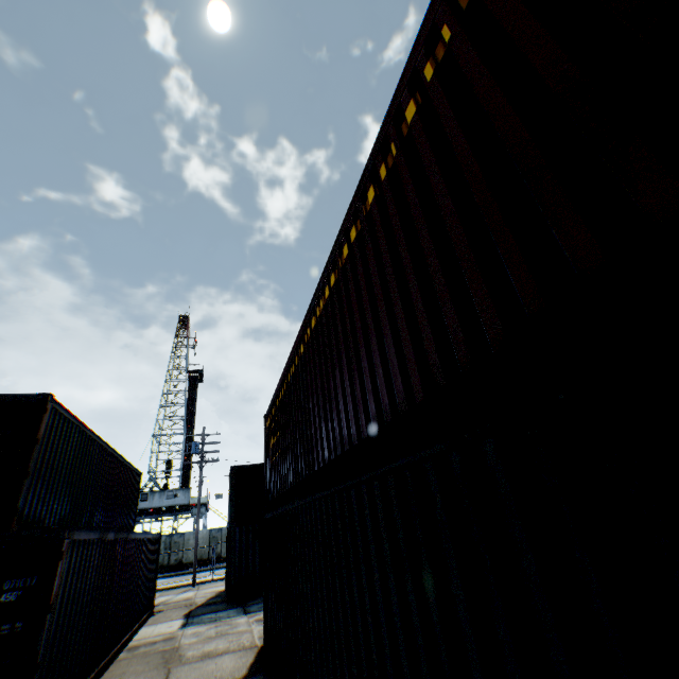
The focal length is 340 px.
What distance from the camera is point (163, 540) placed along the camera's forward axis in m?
34.7

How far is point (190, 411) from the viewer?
52.3m

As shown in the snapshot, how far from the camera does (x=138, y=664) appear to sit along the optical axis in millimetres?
8391

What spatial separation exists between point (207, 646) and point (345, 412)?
31.0 feet

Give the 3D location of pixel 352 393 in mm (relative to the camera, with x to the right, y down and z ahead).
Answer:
(157, 634, 4020)

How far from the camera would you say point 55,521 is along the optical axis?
342 inches

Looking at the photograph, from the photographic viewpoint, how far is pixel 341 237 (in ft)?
15.0

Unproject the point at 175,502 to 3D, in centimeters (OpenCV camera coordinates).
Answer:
(-1907, 1895, 3950)

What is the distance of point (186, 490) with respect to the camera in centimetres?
4034

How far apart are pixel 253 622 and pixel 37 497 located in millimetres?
7497

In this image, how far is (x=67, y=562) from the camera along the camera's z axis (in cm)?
597

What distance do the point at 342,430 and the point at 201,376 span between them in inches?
2140

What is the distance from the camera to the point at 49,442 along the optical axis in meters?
8.20

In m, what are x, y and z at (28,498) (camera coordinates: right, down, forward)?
(-6.78, 3.45, 7.39)

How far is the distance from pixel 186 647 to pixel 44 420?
23.4ft

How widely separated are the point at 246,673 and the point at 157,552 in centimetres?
1058

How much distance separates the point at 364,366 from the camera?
3.67 metres
